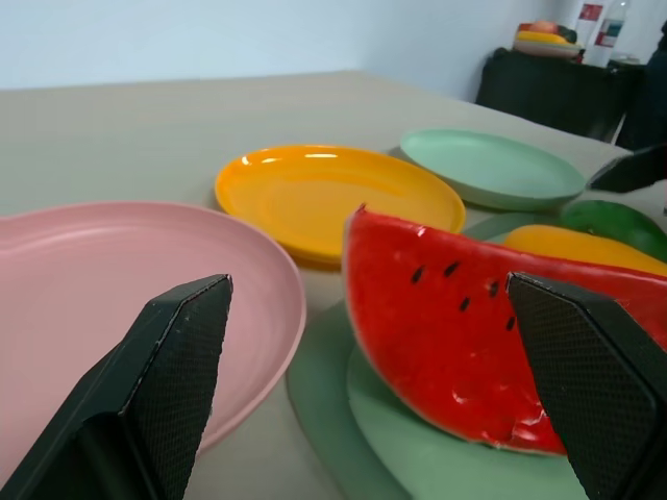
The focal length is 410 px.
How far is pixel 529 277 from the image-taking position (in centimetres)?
9.3

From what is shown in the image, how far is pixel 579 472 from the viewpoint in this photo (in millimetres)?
74

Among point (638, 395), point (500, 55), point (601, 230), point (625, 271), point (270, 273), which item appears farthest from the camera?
point (500, 55)

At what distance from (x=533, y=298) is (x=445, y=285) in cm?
6.8

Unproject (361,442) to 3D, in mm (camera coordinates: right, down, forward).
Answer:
(10, 73, 158)

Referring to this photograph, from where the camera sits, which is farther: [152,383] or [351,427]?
[351,427]

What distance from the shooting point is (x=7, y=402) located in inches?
6.25

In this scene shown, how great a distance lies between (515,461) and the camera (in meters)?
0.156

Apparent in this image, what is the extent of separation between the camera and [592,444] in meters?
0.070

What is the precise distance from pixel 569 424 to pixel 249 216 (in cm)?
24.8

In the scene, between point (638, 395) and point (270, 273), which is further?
point (270, 273)

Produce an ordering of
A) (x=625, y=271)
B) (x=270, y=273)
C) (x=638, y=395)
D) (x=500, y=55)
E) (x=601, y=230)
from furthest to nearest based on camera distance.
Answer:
(x=500, y=55) → (x=601, y=230) → (x=270, y=273) → (x=625, y=271) → (x=638, y=395)

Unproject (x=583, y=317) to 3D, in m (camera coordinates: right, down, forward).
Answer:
(0.044, 0.012, 0.072)

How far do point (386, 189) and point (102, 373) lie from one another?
0.331m

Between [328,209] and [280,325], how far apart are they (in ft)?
0.485

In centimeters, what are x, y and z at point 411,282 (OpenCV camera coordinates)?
(3.0, 1.2, 15.9)

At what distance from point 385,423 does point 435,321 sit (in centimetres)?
4.6

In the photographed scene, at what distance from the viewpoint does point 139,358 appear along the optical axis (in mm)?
64

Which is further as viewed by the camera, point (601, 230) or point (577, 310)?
point (601, 230)

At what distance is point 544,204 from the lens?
1.174 ft

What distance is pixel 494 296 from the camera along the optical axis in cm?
15.5

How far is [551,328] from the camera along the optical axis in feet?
0.272

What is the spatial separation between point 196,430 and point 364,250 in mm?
96
